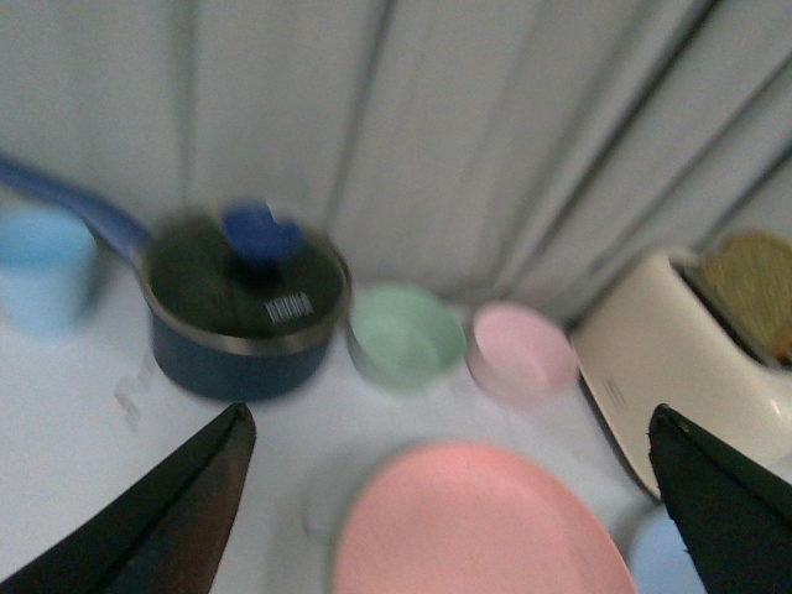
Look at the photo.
Input: If the photo were flipped horizontally, which side would the toaster be on, left or right? Answer in JSON.
Output: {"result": "left"}
Input: Which side of the frame, left or right, is free of the toaster? Answer in JSON.
Output: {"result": "left"}
